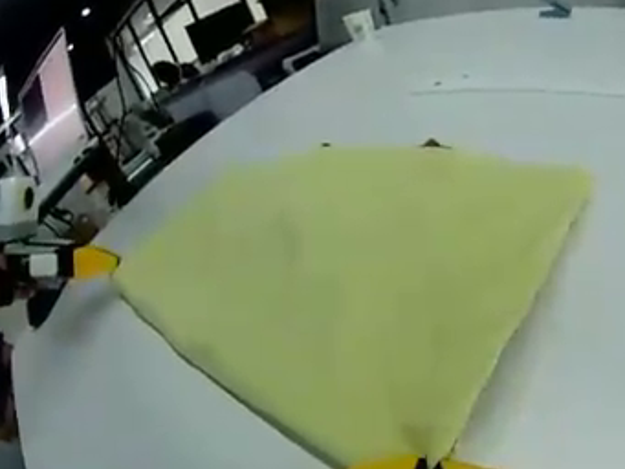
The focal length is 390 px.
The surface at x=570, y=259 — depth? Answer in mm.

About 162mm.

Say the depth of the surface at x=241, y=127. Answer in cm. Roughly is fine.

About 65cm.

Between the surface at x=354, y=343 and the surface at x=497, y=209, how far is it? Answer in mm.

About 111mm.

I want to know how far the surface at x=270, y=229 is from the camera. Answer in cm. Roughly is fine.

About 29cm.

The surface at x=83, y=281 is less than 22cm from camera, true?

No.

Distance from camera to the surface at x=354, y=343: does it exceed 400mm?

No.

